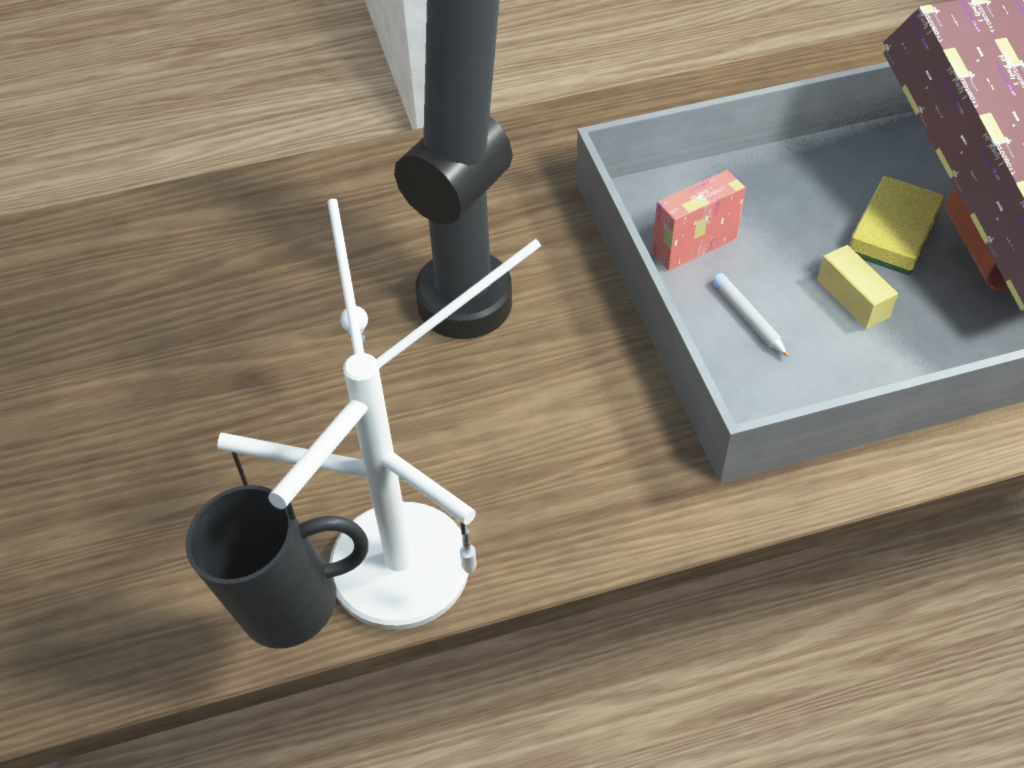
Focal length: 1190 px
Question: Does the marker @ (749, 313) lie farther from the camera than the mug @ (286, 583)? Return a boolean.
Answer: True

Question: When you look at this photo, can you tell me which of the two, the sponge @ (896, 225) or the point at (668, 611), is positioned farther away from the camera that took it?
Answer: The point at (668, 611).

Question: 600mm — is the box @ (697, 220) closer than that to the camera? Return a boolean.
Answer: False

Question: What distance separates the point at (911, 158) from the camera, in millimeters?
Answer: 1286mm.

Question: Of the two, the point at (725, 87) and the point at (663, 323), which is closest to the camera?
Answer: The point at (663, 323).

